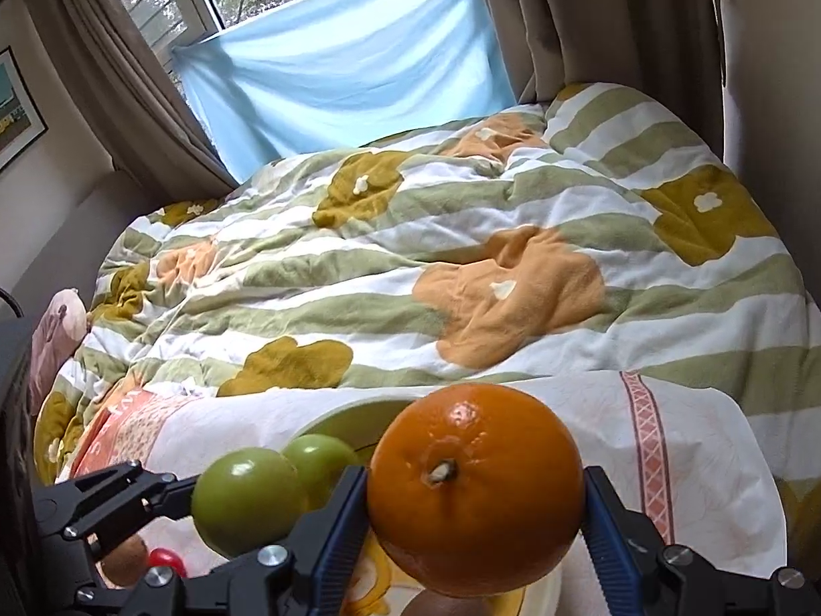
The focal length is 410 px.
**Question:** What depth does the camera see the flowered quilt near column 570, row 234 at?
1. 152 millimeters
2. 297 millimeters
3. 580 millimeters
4. 1133 millimeters
**Answer:** 3

**Question:** In terms of distance to the camera, which is greater: the small orange fruit near column 477, row 473 or the green fruit near column 250, row 500?
1. the small orange fruit
2. the green fruit
**Answer:** 2

**Question:** Straight-line distance, the flowered quilt near column 570, row 234 to the green fruit near column 250, row 500?
1. 831 millimeters
2. 560 millimeters
**Answer:** 2

**Question:** For the small orange fruit near column 477, row 473, is its width over 90 millimeters?
1. Yes
2. No
**Answer:** 2

